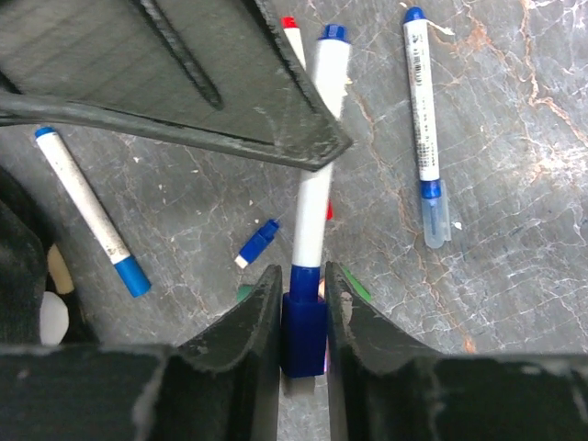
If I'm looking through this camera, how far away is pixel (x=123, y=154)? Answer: 295 millimeters
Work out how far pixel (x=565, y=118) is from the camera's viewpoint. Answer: 206 millimeters
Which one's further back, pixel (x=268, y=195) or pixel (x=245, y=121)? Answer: pixel (x=268, y=195)
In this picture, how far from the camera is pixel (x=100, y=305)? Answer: 348 millimeters
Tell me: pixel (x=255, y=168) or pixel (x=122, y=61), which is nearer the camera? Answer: pixel (x=122, y=61)
